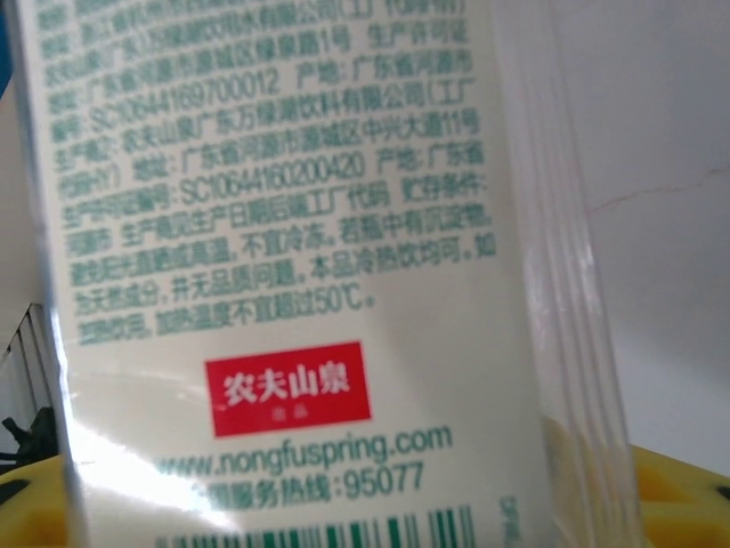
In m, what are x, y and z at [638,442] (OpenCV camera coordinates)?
(0.101, 0.062, 0.163)

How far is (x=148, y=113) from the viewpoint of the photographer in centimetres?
5.5

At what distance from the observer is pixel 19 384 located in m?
0.57

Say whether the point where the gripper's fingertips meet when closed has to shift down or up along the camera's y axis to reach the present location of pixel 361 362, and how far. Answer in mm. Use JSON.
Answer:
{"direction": "up", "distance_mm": 24}

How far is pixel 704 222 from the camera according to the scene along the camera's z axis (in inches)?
6.71

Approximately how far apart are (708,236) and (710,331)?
36 mm

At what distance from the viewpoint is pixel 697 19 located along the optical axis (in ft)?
0.63

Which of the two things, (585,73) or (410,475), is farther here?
(585,73)

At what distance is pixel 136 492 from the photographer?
0.163ft

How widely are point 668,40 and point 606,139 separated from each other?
0.165 feet

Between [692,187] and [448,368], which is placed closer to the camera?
[448,368]

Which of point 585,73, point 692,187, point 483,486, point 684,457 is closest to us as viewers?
point 483,486

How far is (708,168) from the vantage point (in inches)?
6.87

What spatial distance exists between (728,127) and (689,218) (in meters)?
0.04

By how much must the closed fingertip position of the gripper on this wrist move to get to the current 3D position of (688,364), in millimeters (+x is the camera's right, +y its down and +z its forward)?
(117, -1, 67)

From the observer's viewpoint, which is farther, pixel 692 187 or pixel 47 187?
pixel 692 187

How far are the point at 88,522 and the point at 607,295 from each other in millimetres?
189

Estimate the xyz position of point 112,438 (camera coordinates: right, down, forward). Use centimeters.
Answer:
(-2.9, 1.9, 5.2)

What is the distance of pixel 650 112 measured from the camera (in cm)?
19.4

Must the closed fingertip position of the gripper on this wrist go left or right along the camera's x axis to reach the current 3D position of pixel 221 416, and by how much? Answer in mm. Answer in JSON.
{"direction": "left", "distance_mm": 17}

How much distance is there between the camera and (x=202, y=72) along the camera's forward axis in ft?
0.18

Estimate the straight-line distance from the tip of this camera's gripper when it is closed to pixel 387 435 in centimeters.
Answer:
4.7

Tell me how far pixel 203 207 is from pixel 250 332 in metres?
0.02

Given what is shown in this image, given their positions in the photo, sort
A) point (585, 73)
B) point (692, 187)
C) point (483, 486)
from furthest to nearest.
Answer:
point (585, 73)
point (692, 187)
point (483, 486)

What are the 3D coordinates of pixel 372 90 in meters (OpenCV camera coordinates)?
(0.001, -0.022, 0.054)

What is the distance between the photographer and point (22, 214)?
0.57 m

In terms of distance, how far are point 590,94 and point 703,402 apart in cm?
14.4
